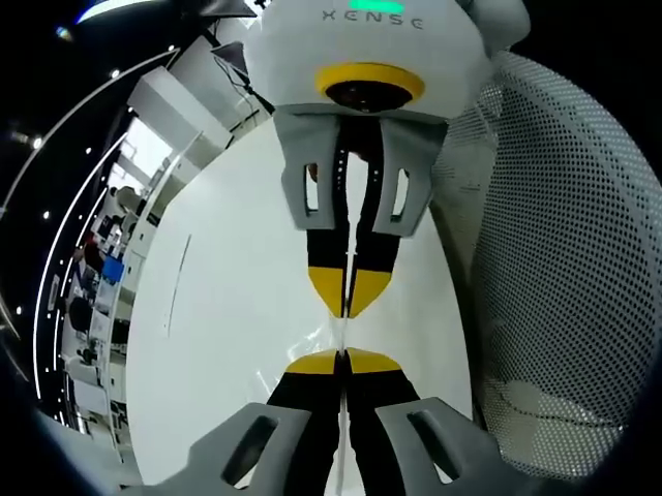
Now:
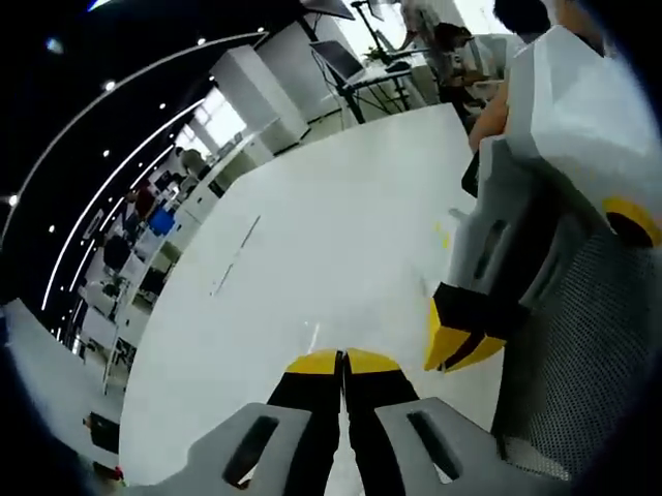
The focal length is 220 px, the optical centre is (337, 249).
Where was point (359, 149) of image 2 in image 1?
[271, 141]
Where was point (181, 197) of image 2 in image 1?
[125, 239]
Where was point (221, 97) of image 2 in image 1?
[143, 126]
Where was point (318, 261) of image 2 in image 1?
[245, 263]
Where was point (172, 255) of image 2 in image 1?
[129, 299]
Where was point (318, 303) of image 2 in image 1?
[253, 304]
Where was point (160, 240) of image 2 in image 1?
[116, 288]
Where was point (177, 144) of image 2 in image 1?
[110, 185]
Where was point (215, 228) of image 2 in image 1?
[157, 260]
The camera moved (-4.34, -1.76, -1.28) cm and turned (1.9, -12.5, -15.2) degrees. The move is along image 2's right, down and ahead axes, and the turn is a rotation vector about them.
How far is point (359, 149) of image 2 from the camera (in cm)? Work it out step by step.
In image 1: (271, 141)
Lens distortion: too large to triangulate
Estimated depth ≈ 59.1 cm
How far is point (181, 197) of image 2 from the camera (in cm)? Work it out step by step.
In image 1: (125, 239)
Lens distortion: too large to triangulate
Estimated depth ≈ 283.4 cm
